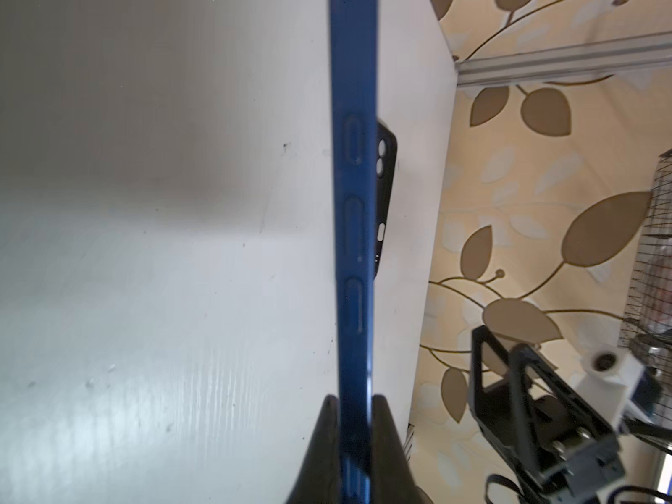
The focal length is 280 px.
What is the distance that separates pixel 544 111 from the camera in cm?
49.2

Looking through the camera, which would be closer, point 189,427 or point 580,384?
point 189,427

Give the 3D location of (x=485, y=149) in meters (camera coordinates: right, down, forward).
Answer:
(0.303, -0.193, 0.547)

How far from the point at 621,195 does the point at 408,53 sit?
1.405 feet

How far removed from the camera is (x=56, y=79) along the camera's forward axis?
0.336 ft

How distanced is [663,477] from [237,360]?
65.9cm

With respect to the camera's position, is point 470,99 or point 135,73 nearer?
point 135,73

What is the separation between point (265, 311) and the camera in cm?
19.7

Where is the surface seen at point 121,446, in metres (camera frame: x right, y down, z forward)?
(-0.098, 0.084, 0.136)

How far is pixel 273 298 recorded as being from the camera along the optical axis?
20.1 centimetres

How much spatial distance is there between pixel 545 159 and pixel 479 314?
30.5 cm

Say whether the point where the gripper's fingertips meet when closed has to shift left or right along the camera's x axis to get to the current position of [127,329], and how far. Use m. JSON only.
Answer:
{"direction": "left", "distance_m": 0.097}

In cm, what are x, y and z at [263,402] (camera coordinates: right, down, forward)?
(-5.2, 10.2, 20.9)

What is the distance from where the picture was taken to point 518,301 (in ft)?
1.72

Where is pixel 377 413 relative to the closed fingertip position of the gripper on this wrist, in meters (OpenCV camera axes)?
(0.006, -0.008, -0.014)

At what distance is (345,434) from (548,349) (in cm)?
60.2

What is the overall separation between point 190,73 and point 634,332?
1.974 ft

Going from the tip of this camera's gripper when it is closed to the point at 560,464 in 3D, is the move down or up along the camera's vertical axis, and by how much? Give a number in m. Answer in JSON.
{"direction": "down", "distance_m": 0.085}

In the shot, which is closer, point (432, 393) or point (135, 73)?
point (135, 73)

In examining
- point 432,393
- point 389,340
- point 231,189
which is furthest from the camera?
point 432,393

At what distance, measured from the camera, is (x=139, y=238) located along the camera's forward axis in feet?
0.42

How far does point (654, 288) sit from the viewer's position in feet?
1.10

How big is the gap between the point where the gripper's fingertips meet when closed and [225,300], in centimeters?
10.7

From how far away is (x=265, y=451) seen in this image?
219 millimetres

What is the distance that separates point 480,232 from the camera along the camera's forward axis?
1.829ft

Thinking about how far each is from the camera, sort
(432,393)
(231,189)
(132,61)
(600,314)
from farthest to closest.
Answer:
1. (432,393)
2. (600,314)
3. (231,189)
4. (132,61)

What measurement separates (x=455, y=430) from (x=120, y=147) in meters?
0.72
